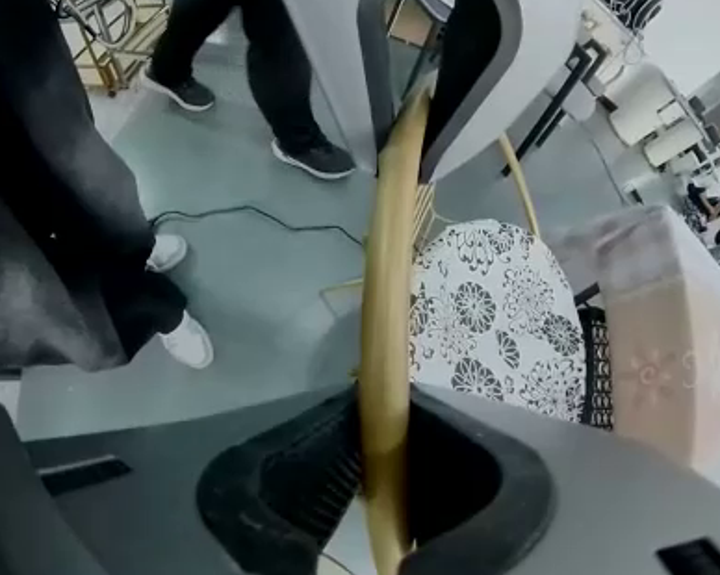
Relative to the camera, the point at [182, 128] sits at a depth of 81.1 centimeters.
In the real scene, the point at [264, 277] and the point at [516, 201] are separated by 112.5 centimeters, point to point.
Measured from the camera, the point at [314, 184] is 89.0 centimeters away.
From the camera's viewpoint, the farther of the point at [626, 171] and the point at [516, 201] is the point at [626, 171].
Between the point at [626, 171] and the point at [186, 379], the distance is 319.9 centimeters.
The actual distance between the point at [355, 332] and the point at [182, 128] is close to 91.8 centimeters.
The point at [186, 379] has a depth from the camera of 68.5 centimeters.
